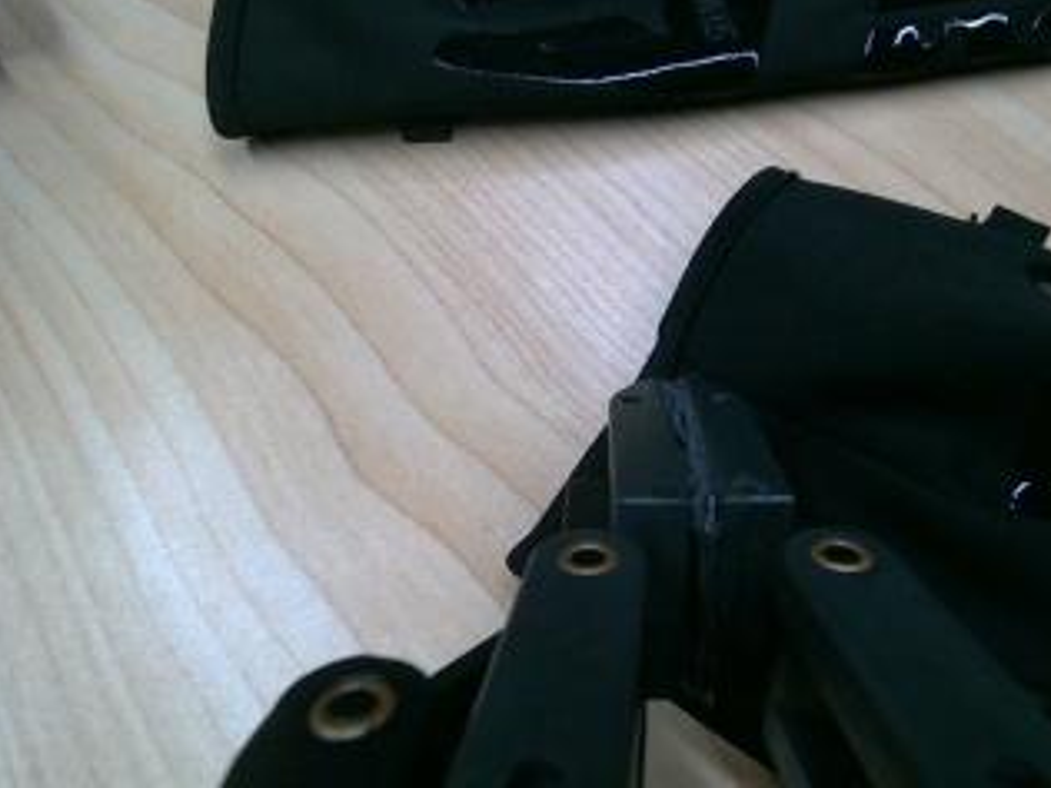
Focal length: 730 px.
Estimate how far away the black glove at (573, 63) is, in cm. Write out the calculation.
Actual span ~ 16.6 cm
Opposite edges: (211, 63), (996, 63)
Apparent span = 996 - 211 = 785 px
Distance = focal length * actual span / apparent span = 730 * 16.6 / 785 = 15.4 cm
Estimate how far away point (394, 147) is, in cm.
15.3
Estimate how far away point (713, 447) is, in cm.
8.2
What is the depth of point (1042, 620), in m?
0.089
